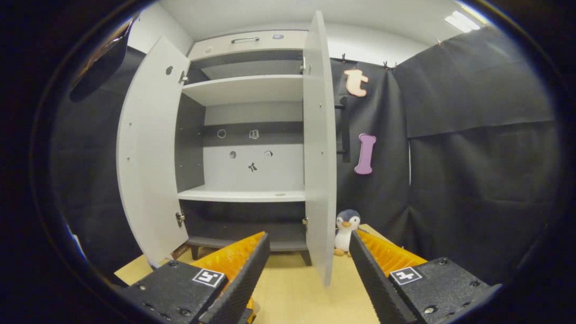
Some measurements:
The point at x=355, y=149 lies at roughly 1043 millimeters from the camera.
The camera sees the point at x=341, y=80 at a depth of 1044 millimeters.
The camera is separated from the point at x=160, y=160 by 442 millimeters.
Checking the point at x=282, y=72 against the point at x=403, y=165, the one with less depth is the point at x=282, y=72.
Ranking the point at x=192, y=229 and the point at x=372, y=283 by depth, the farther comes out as the point at x=192, y=229.
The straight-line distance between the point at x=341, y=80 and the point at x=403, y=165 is 828 millimeters.
